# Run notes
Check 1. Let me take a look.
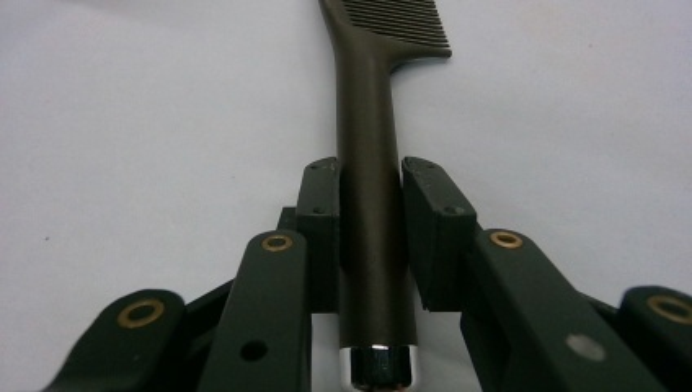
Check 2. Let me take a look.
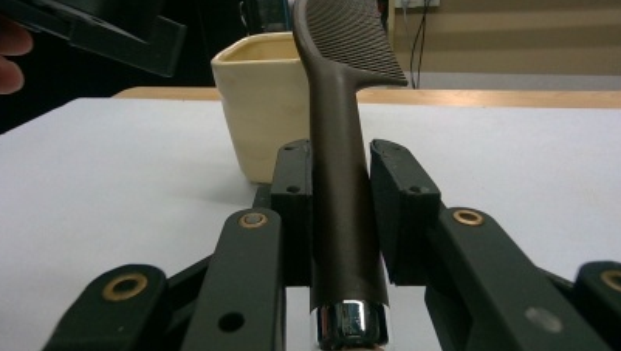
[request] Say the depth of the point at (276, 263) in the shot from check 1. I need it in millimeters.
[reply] 60
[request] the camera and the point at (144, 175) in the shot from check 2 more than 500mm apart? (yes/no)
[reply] No.
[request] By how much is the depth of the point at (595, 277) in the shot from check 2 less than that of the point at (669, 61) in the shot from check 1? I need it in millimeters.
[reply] 73
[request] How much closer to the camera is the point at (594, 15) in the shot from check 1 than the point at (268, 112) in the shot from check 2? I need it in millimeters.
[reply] 101
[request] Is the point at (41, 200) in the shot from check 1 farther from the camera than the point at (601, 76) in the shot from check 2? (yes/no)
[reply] No.
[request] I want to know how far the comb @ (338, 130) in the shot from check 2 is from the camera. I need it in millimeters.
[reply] 104
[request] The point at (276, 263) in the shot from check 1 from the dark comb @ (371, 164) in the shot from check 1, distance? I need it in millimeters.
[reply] 40
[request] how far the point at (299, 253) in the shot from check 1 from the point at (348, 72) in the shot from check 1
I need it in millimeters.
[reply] 68
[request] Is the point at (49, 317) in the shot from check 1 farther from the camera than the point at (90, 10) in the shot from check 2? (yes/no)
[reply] Yes.
